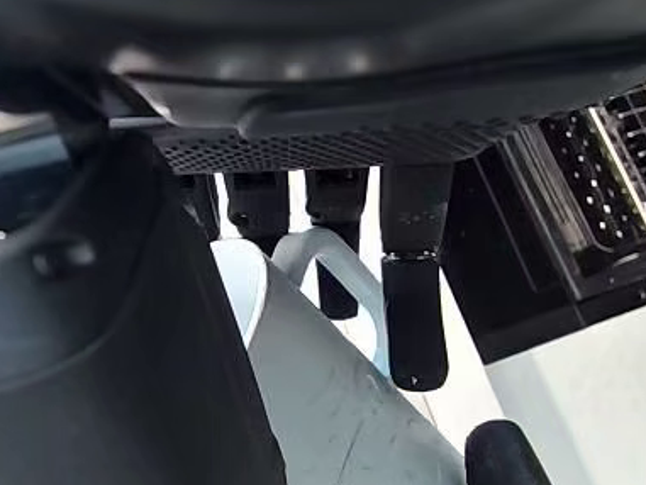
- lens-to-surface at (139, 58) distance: 4.7 cm
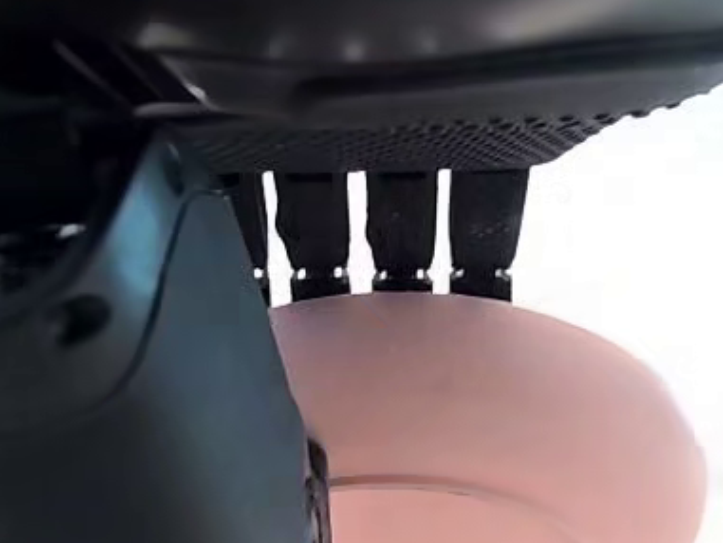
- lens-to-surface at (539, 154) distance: 8.9 cm
